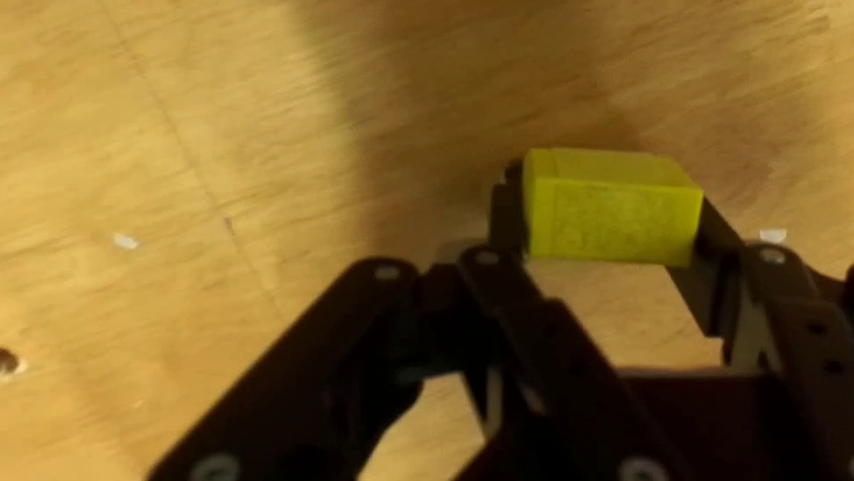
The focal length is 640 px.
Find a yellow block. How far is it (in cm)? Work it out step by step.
Position in the image: (616, 222)
Edges: (523, 201), (700, 212)
Size in pixels = √((700 - 523)² + (212 - 201)²) = 177 px
Physical size ≈ 3.9 cm
Distance = focal length · physical size / size in pixels = 640 · 3.9 / 177 = 14.1 cm
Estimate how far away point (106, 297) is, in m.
0.182
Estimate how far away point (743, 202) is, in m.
0.184
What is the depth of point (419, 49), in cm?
16.5
